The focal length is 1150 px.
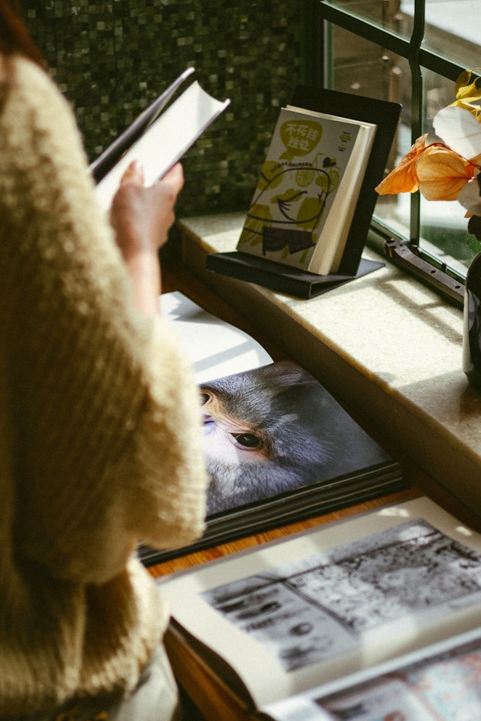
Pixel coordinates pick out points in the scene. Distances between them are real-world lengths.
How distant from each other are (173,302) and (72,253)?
990 millimetres

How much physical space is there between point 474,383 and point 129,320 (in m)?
0.67

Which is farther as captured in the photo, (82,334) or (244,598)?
(244,598)

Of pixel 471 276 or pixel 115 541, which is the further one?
pixel 471 276

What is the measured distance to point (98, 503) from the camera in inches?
31.4

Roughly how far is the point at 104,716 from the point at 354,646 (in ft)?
0.85

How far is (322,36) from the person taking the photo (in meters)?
1.84

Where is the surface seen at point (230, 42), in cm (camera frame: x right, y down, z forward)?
(-2, -50, 184)

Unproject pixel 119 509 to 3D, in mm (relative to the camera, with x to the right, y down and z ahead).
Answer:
(-86, 106, 816)

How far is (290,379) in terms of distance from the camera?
4.92 ft

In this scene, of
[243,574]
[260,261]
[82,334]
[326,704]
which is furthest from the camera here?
[260,261]

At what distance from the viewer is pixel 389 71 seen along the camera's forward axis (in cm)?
169

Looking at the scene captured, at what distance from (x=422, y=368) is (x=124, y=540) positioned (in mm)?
665

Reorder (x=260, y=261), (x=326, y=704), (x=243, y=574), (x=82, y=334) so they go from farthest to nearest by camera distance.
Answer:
(x=260, y=261)
(x=243, y=574)
(x=326, y=704)
(x=82, y=334)

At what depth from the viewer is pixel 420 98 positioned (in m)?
1.59

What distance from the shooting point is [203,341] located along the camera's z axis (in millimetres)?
1612

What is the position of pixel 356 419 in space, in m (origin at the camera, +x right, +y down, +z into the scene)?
(0.15, 0.08, 1.47)

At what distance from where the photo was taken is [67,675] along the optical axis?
0.86 m

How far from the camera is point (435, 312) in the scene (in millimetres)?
1566

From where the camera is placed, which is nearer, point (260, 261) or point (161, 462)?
point (161, 462)

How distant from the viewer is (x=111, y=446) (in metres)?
0.79

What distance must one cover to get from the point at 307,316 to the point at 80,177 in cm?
85

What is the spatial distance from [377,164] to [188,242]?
41 centimetres
